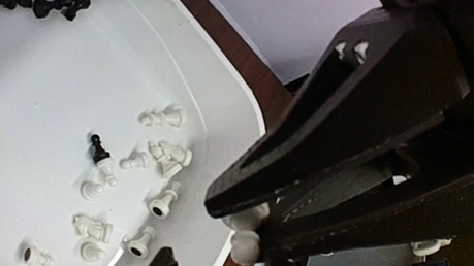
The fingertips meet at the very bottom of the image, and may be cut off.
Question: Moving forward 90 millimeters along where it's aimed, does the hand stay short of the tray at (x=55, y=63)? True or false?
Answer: True

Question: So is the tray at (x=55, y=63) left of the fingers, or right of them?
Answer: Left

